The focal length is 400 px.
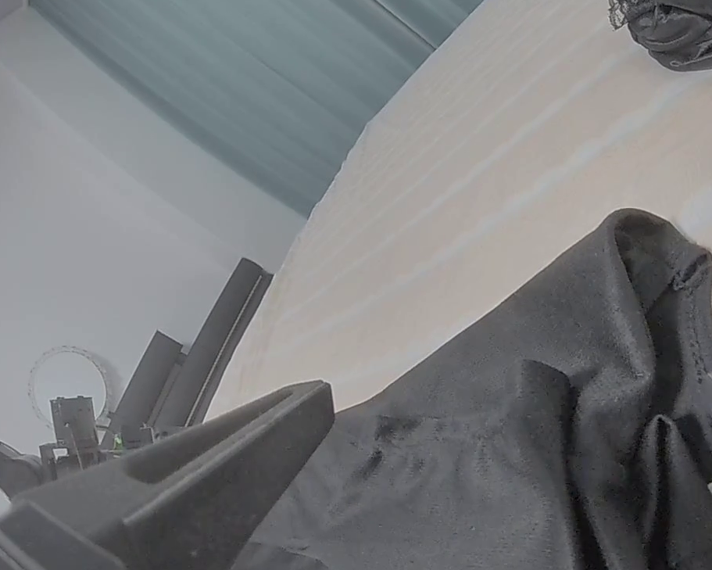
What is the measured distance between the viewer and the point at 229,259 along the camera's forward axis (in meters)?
2.635

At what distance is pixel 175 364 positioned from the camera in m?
2.318

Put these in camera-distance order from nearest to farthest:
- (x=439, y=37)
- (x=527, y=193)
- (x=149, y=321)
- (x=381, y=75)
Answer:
(x=527, y=193) → (x=439, y=37) → (x=381, y=75) → (x=149, y=321)

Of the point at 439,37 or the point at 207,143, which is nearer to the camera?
the point at 439,37

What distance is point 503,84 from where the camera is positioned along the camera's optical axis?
37.7 cm

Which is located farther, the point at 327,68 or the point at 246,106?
the point at 246,106

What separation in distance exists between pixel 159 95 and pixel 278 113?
86.5cm

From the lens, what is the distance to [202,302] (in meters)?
2.565

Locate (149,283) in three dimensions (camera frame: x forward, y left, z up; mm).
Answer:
(2458, 1219, -31)

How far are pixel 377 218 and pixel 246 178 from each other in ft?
7.689

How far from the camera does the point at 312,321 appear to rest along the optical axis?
23.12 inches

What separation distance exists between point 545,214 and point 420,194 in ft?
0.818

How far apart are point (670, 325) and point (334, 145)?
2202mm

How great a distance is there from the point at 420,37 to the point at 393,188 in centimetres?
121.7

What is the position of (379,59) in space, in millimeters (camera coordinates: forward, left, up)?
(1597, -53, 952)

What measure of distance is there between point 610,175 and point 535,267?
0.197ft

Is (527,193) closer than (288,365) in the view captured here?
Yes

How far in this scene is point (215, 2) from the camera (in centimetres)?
165.4

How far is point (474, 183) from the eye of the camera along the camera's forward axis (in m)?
0.314

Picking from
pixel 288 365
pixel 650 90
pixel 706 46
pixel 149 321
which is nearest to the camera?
pixel 706 46

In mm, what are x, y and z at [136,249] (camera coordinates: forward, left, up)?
(2449, 1315, 153)

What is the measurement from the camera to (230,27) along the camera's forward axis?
1.746 meters

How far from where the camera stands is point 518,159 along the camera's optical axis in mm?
262
